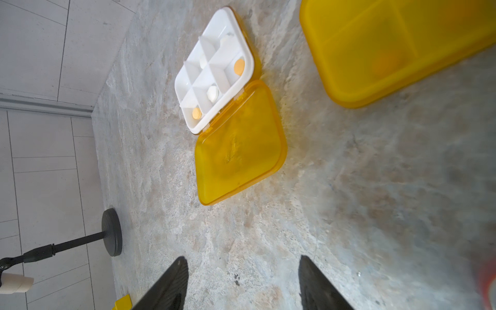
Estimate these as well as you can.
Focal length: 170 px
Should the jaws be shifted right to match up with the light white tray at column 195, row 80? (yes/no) no
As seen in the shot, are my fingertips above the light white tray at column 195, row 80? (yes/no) no
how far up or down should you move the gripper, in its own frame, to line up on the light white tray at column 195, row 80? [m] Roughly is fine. up: 0.08
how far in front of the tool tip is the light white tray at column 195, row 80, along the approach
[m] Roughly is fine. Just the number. 0.13
